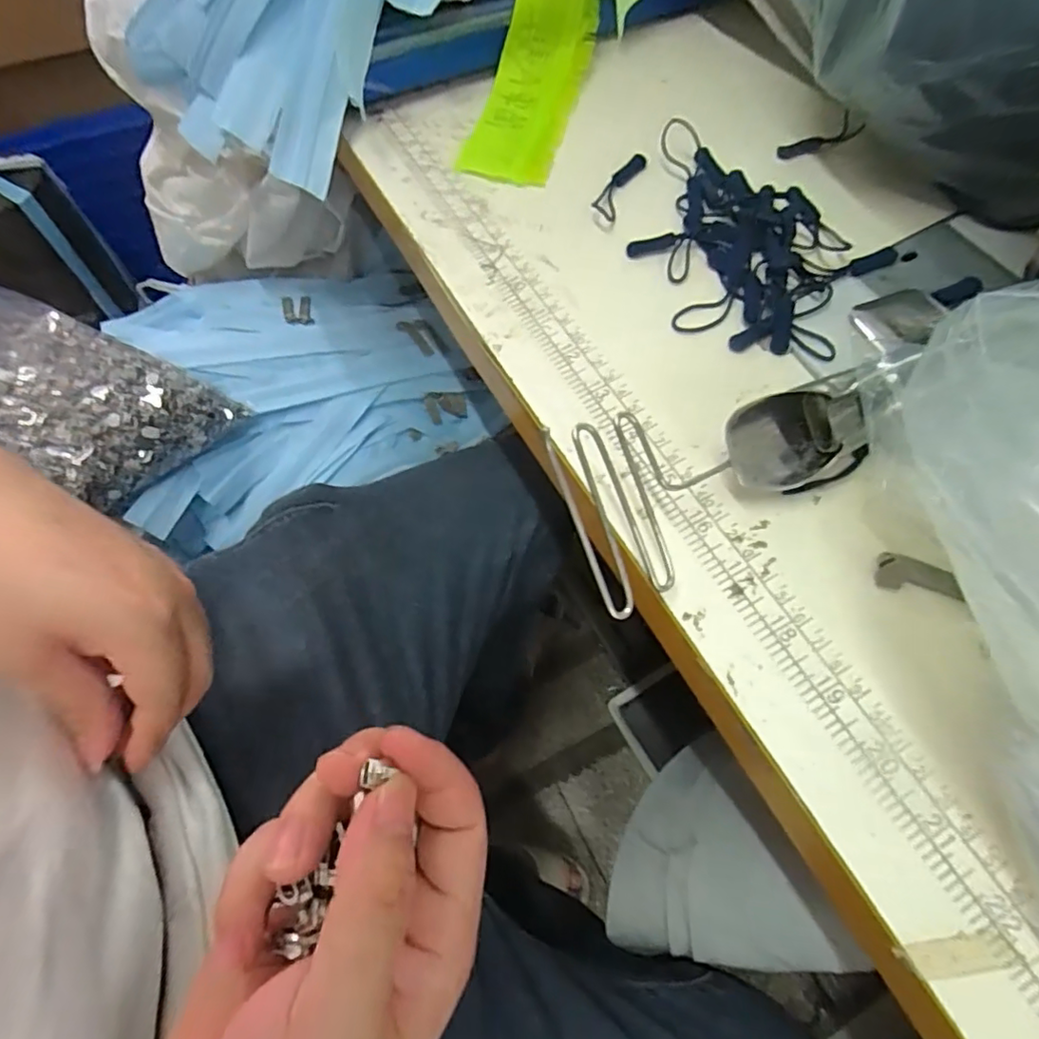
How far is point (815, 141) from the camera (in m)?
0.32
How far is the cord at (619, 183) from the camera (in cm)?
32.1
